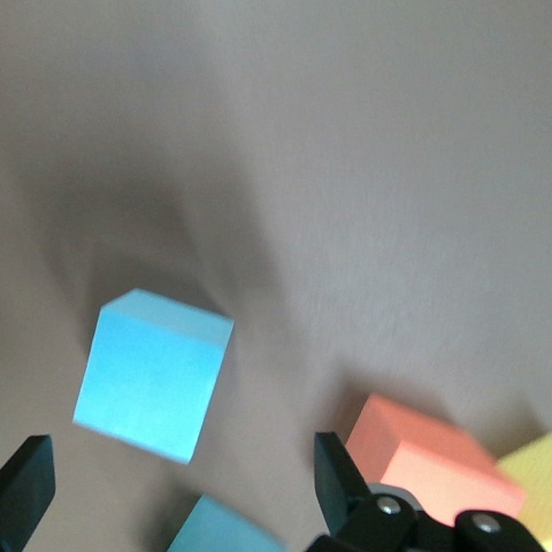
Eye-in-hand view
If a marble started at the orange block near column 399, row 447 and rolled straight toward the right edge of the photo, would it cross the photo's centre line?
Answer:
no
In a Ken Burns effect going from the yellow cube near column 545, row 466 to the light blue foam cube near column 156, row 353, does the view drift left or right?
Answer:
left
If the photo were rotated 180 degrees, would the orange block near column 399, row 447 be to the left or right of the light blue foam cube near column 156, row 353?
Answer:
left
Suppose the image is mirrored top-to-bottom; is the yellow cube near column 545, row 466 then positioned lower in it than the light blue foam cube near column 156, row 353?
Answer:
no
